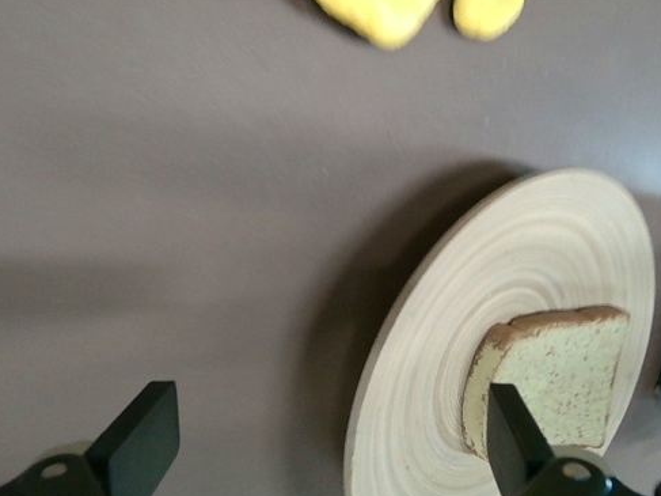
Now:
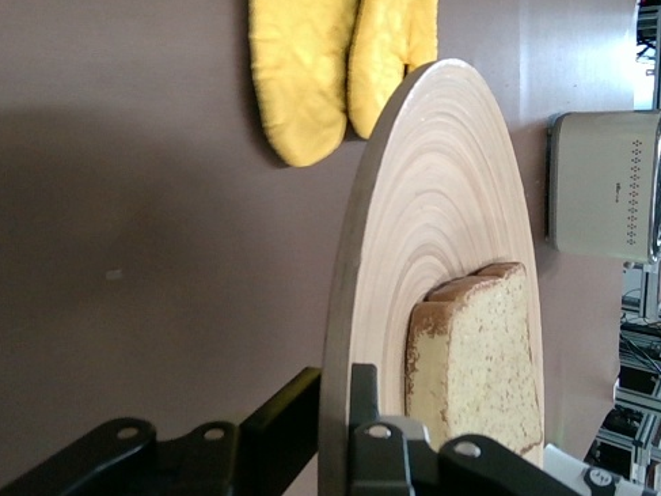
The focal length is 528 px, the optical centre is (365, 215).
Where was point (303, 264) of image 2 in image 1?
[94, 199]
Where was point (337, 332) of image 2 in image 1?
moved
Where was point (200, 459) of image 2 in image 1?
on the gripper
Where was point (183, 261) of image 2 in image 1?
out of view
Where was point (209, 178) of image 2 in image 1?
out of view
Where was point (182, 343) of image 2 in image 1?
out of view
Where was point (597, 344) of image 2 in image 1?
out of view
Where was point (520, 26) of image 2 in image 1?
out of view
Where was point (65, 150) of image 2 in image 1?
out of view
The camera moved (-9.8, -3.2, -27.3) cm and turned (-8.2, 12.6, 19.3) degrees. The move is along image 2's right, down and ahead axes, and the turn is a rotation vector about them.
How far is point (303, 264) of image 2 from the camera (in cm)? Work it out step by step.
In image 1: (94, 199)
Lens distortion: small
Without the rotation = (94, 199) rotated by (8.2, -12.6, -19.3) degrees = (-75, 243)
Disparity in x = -75 - 303 = -378 px
Pixels from centre = -75 - 365 = -440 px
Depth = (focal length * move right - pixels from centre * move ahead) / disparity = (528 * (-9.8) - (-440) * (-27.3)) / (-378) = (-5174.4 - 12012) / (-378) = -17186.4 / (-378) = 45.5 cm
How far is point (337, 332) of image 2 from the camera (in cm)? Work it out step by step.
In image 1: it moved, so can't triangulate
Estimated depth: about 13.9 cm
